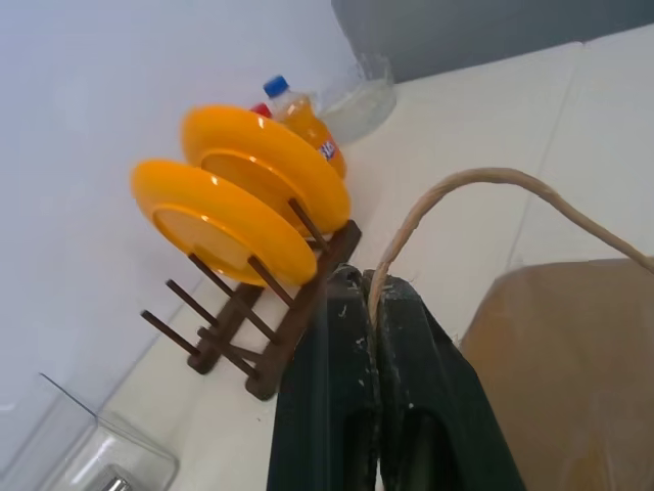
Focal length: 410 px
Does the spot at pixel (364, 148) appear deeper in the image than the spot at pixel (320, 21)?
A: No
B: Yes

A

Is the spot at pixel (383, 141) nearer the camera than the spot at pixel (309, 183), or is it the reverse?
A: the spot at pixel (309, 183)
B: the spot at pixel (383, 141)

A

Need depth of the spot at pixel (379, 372) from the camera.
A: 10cm
B: 7cm

B

